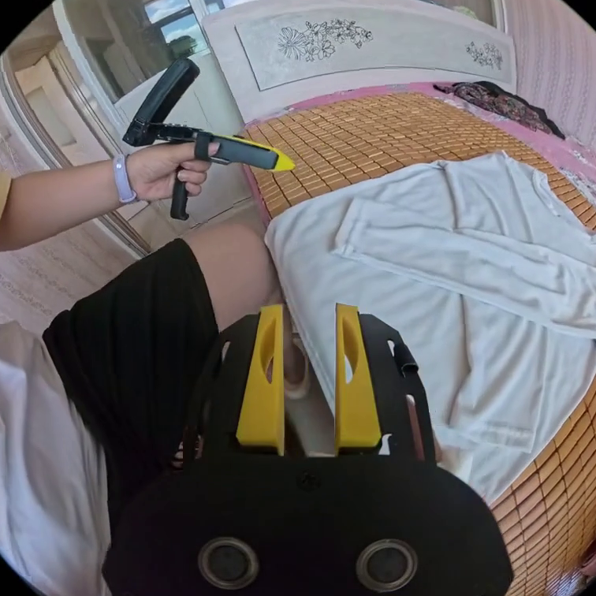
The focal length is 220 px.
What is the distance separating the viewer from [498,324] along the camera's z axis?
167mm

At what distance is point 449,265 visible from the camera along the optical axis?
21.4cm

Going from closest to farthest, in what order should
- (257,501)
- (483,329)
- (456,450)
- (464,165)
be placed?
(257,501) → (456,450) → (483,329) → (464,165)

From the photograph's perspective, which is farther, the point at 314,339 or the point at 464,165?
the point at 464,165

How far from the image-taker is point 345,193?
312mm

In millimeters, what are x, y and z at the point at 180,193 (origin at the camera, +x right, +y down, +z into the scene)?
(-149, -133, 242)

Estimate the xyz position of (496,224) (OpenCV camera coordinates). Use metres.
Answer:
(0.278, -0.108, 0.223)

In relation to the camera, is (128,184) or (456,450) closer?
(456,450)

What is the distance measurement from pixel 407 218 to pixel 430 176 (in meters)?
0.125

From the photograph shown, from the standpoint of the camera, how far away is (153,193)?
9.09 inches

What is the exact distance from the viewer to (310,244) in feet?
0.919

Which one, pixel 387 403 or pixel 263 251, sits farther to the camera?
pixel 263 251

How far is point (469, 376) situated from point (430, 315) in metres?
0.071

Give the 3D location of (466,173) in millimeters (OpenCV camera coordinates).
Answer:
(290, -221, 280)

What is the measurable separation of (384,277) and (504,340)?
149 millimetres

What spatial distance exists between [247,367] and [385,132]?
593 mm

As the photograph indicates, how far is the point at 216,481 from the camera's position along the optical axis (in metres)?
0.041

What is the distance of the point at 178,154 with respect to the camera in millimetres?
201

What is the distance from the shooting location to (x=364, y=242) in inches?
10.14

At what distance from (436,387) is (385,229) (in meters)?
0.193

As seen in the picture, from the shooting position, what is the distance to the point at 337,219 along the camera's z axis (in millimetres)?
290

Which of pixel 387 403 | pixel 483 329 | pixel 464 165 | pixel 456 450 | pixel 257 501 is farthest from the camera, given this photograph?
pixel 464 165

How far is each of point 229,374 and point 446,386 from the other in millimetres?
186
